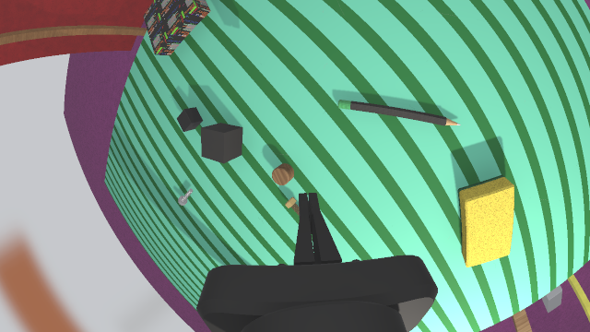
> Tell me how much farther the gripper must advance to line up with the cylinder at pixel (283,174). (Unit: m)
0.110m
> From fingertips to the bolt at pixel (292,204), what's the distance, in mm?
136mm
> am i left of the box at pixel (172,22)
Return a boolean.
False
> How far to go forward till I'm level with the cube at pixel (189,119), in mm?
173mm
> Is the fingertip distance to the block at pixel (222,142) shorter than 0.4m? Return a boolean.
True
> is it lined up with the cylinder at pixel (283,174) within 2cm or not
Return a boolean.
False
